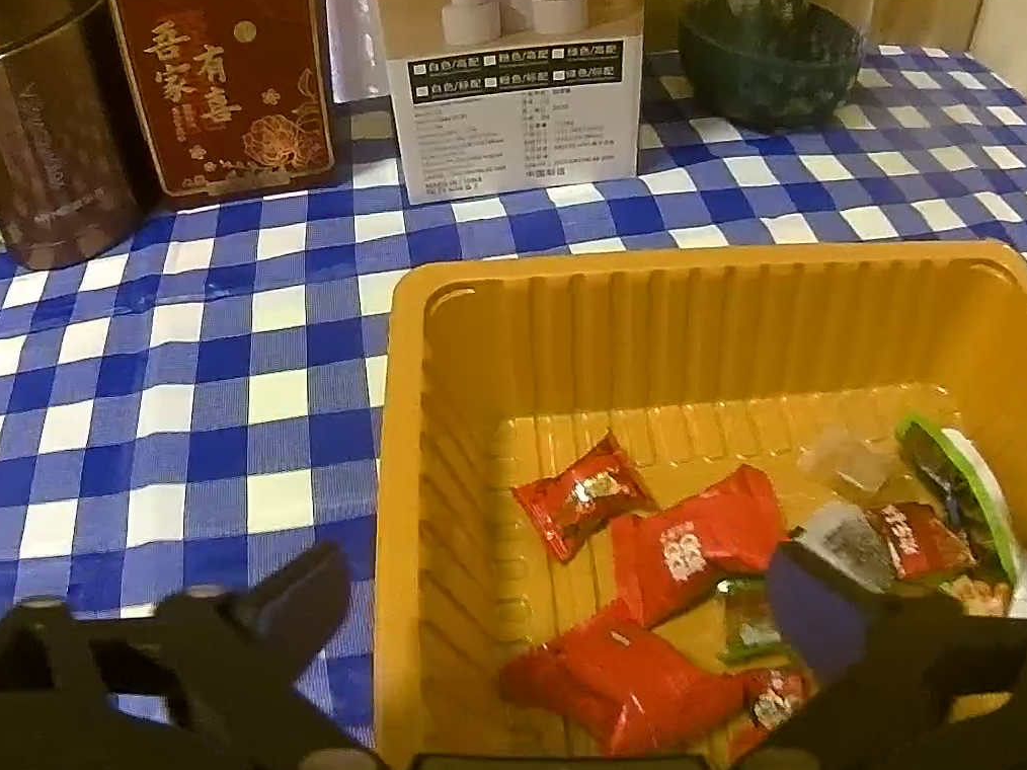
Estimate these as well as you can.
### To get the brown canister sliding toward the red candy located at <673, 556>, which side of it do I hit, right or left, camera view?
left

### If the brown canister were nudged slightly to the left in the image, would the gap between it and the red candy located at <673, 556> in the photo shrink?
no

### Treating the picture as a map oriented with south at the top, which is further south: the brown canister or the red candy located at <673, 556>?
the brown canister

